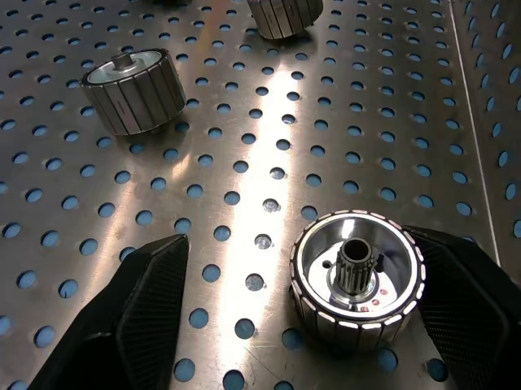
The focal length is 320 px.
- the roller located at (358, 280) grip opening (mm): 36
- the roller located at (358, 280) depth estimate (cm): 9
